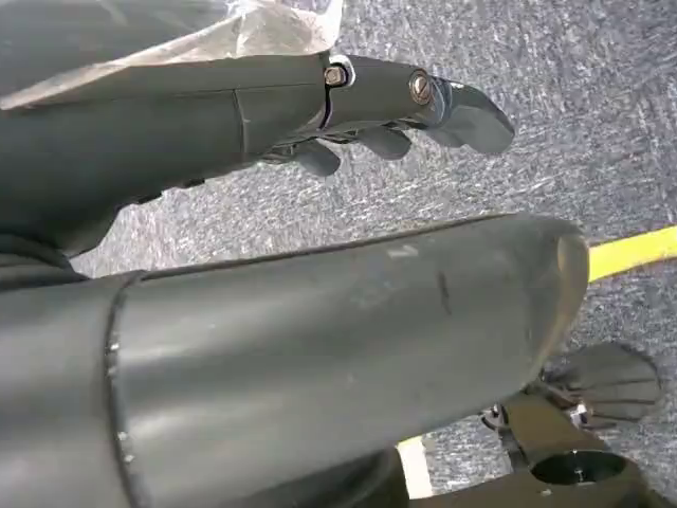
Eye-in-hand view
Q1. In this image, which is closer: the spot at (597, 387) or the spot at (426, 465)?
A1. spot at (597, 387)

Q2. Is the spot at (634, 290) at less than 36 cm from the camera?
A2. No.

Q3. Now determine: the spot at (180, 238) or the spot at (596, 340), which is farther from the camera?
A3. spot at (180, 238)

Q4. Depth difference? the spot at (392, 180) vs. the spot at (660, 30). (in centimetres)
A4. 22

